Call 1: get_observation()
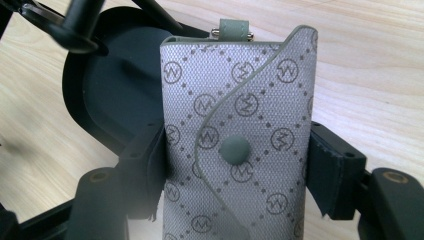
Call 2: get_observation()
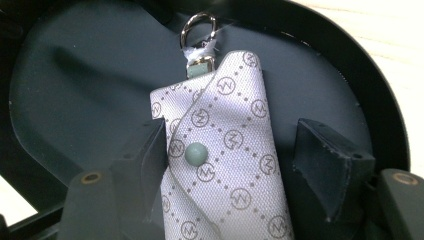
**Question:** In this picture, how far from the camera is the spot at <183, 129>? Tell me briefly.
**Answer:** 0.098 m, roughly.

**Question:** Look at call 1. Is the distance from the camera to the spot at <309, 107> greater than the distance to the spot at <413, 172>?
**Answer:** no

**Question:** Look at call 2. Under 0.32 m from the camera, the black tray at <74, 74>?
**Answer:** yes

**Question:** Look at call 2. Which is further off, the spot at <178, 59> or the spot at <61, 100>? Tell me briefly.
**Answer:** The spot at <61, 100>, by depth.

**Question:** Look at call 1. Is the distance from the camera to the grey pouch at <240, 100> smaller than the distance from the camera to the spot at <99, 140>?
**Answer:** yes

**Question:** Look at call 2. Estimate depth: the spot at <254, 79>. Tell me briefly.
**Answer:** 0.097 m.

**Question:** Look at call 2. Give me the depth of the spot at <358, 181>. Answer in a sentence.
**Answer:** It's 0.063 m away.

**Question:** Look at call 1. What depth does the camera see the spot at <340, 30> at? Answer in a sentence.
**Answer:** It's 0.196 m away.

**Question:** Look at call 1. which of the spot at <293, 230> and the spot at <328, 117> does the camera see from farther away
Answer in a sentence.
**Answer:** That would be the spot at <328, 117>.

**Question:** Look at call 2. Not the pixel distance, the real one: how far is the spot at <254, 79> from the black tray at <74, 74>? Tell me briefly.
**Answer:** Straight line: 0.151 m.

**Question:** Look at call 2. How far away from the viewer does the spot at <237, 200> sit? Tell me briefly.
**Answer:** Roughly 0.090 m from the viewpoint.

